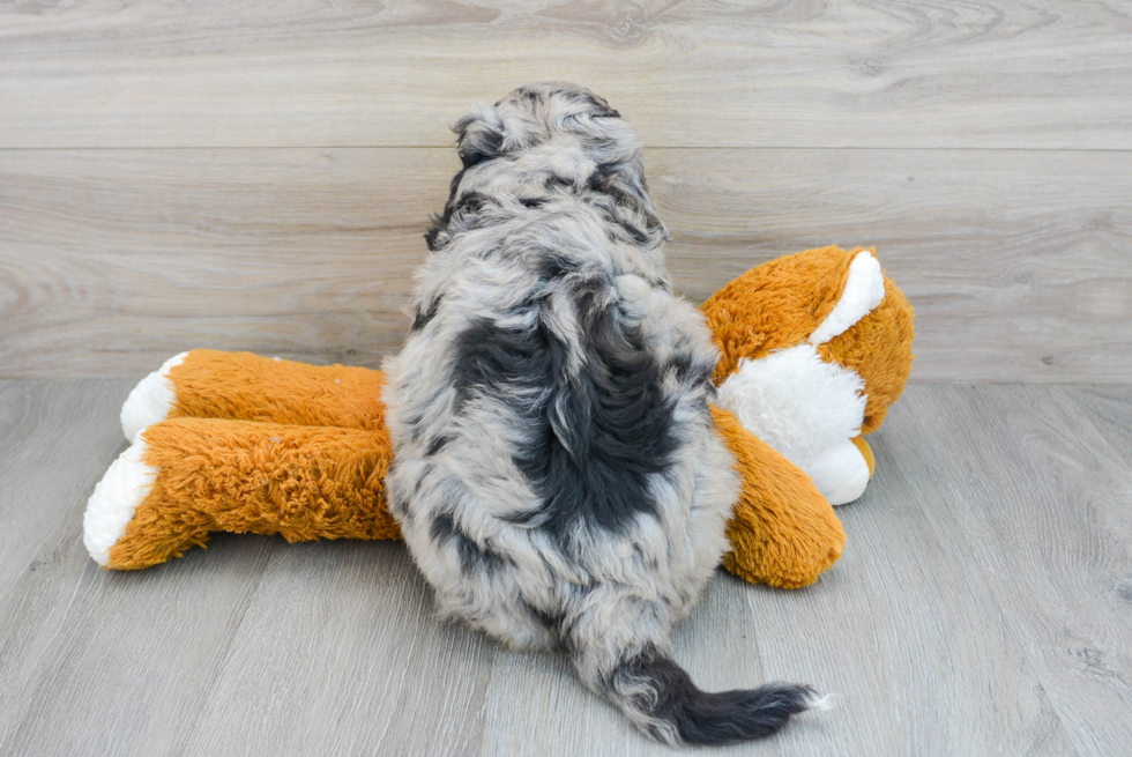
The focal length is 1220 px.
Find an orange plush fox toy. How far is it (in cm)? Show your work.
Pixel: (343, 450)
Endpoints: (95, 490), (903, 380)
Size in pixels = √((903 - 95)² + (490 - 380)²) = 815 px
Real size ≈ 45.4 cm
Distance = focal length × real size / size in pixels = 1220 × 45.4 / 815 = 68.0 cm
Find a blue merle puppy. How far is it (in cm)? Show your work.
Pixel: (566, 417)
Endpoints: (501, 103), (645, 732)
Size in pixels = √((645 - 501)² + (732 - 103)²) = 645 px
Real size ≈ 30.8 cm
Distance = focal length × real size / size in pixels = 1220 × 30.8 / 645 = 58.3 cm
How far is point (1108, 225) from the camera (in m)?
0.801
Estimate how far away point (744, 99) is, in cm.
76.2
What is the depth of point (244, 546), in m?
0.695
